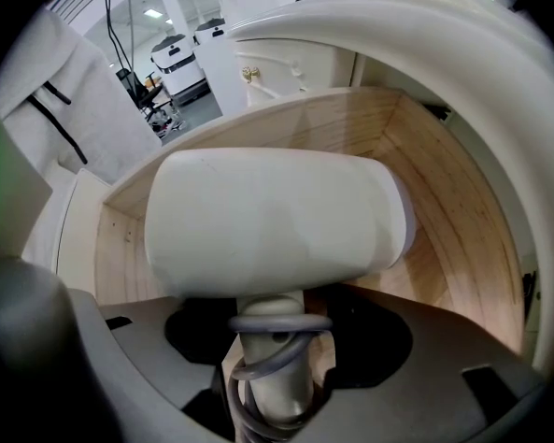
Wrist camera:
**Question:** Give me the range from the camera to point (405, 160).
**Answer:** approx. 9.7 centimeters

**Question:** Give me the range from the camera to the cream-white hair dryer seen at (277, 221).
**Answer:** approx. 5.7 centimeters

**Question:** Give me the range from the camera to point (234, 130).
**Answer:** approx. 7.1 centimeters

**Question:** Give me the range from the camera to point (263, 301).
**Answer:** approx. 6.7 centimeters

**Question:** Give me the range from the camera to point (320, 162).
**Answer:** approx. 6.6 centimeters

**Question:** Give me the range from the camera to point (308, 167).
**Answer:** approx. 6.3 centimeters

